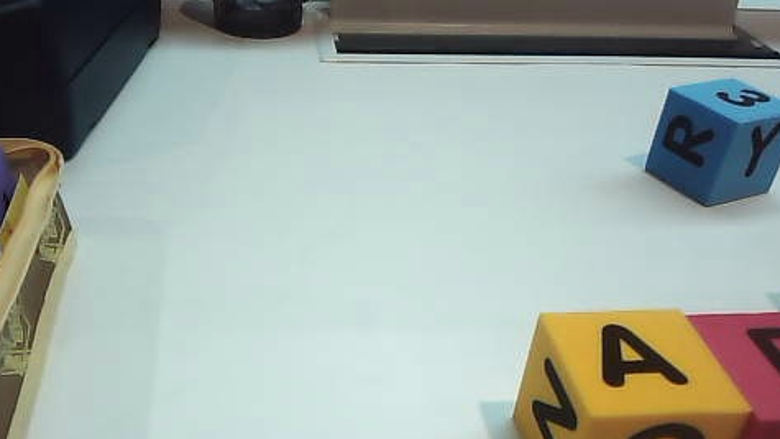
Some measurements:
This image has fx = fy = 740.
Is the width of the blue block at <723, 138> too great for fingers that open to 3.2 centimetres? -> Yes.
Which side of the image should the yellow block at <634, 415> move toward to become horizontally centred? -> Left.
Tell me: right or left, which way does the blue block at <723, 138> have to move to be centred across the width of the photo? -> Left.
